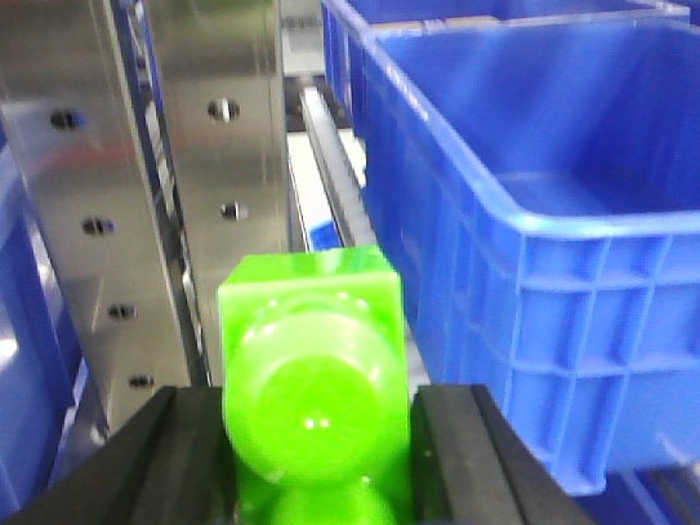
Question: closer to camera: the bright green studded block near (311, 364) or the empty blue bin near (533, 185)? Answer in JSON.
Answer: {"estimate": "bright green studded block"}

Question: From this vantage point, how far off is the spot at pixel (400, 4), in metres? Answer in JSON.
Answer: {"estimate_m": 0.95}

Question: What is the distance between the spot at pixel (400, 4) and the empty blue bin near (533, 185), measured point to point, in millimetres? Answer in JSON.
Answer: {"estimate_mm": 418}

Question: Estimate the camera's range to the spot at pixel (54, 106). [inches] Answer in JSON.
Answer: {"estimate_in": 9}

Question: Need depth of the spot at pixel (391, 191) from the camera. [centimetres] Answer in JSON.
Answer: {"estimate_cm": 50}

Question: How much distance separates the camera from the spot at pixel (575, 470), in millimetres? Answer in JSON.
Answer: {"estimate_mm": 350}

